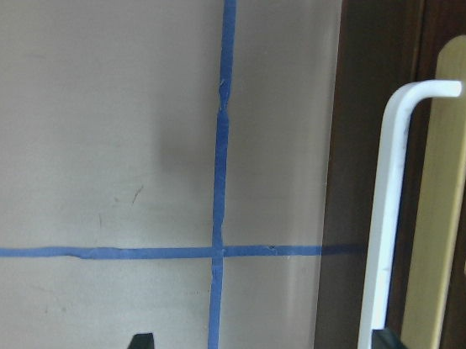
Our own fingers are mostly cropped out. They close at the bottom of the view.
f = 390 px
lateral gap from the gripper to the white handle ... 70 mm right
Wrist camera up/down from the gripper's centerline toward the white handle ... up
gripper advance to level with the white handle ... 33 mm
